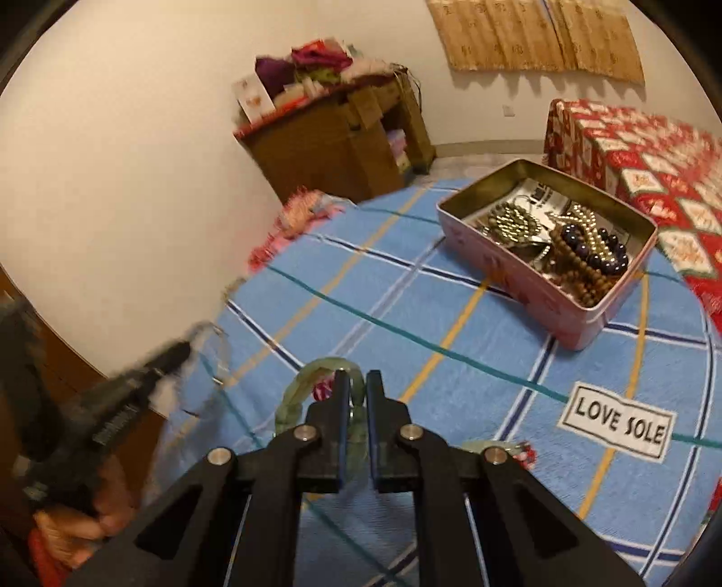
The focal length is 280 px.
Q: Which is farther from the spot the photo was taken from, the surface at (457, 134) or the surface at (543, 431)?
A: The surface at (457, 134).
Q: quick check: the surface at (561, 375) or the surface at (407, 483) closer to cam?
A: The surface at (407, 483).
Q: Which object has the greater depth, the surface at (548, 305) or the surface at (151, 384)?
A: The surface at (548, 305).
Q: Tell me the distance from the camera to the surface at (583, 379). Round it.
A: About 14 centimeters.
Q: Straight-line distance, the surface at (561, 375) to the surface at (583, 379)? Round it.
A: About 2 centimeters.
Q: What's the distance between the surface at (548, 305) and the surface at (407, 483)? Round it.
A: About 17 centimeters.
